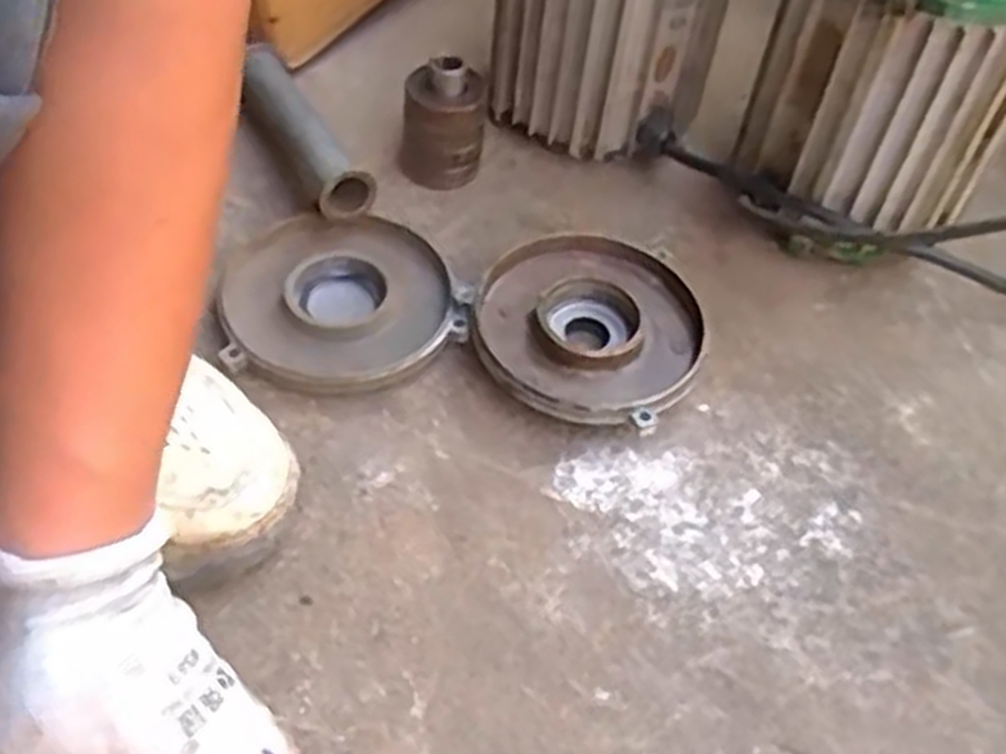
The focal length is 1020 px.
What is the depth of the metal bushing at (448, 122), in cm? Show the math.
Opposite edges: (448, 55), (439, 190)
Real size: about 8.5 cm
Size in the image = sqrt((448 - 439)^2 + (190 - 55)^2) = 135 px
Depth = focal length * real size / size in the image = 1020 * 8.5 / 135 = 64.2 cm
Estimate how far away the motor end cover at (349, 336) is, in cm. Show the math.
Opposite edges: (215, 305), (464, 305)
Real size: about 14.2 cm
Size in the image = 464 - 215 = 249 px
Depth = focal length * real size / size in the image = 1020 * 14.2 / 249 = 58.2 cm
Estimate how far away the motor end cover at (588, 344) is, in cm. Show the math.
Opposite edges: (470, 331), (706, 331)
Real size: about 13.3 cm
Size in the image = 706 - 470 = 236 px
Depth = focal length * real size / size in the image = 1020 * 13.3 / 236 = 57.5 cm
